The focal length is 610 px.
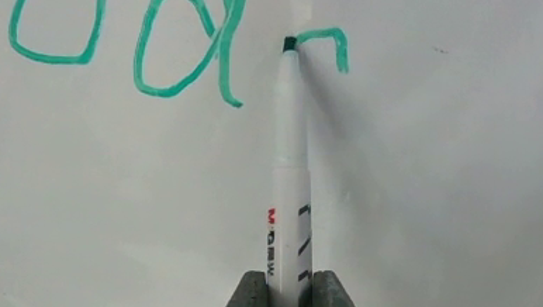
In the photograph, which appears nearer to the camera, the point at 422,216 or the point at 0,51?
the point at 422,216

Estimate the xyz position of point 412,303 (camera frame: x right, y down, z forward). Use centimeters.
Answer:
(4.5, 4.7, 18.6)

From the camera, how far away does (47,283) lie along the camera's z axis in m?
0.26

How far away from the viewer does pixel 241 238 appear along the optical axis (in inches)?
7.84

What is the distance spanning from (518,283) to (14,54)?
164 mm

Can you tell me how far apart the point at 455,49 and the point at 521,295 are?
0.251 ft

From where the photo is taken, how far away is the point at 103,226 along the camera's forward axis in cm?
22.3

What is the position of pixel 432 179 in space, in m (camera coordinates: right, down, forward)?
(0.043, 0.007, 0.159)

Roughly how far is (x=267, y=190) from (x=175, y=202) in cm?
3.6

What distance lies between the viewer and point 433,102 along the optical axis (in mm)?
147

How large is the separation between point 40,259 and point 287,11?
16.2 cm

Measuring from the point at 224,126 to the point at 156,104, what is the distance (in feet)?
0.07

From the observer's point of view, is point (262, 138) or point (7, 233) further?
point (7, 233)

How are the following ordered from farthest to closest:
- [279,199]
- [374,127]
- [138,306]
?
[138,306]
[374,127]
[279,199]

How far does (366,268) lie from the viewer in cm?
18.5

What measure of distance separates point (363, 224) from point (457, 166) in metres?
0.04

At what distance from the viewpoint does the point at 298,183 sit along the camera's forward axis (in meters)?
0.13

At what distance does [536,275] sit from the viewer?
163 mm

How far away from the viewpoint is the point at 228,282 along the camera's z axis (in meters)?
0.21

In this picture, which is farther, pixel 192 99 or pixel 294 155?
pixel 192 99

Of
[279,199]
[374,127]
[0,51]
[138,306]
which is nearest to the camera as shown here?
[279,199]

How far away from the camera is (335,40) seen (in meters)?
0.15

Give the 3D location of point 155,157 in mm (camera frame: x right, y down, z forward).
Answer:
(-36, 2, 193)
